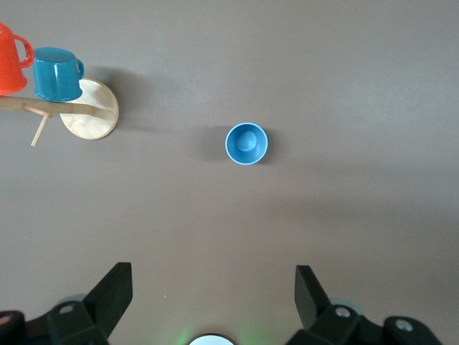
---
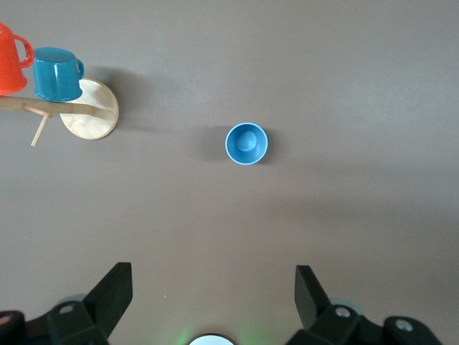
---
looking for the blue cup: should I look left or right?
left
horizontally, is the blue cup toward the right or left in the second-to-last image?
left
